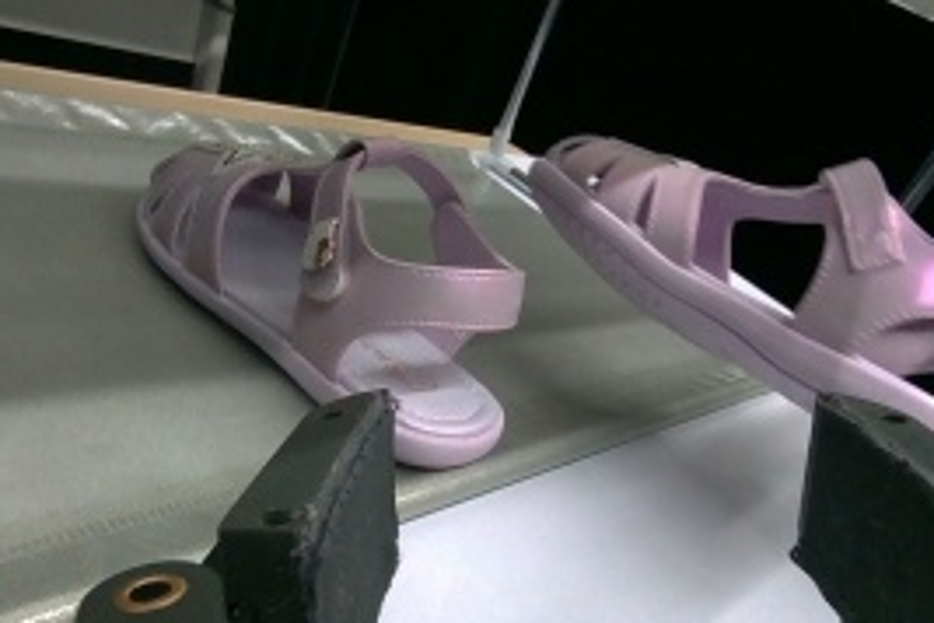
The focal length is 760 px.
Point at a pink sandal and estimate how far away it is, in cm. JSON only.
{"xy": [362, 320], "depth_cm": 21.2}
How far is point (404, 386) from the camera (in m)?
0.236
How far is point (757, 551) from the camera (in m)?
0.281
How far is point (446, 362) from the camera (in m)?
0.260
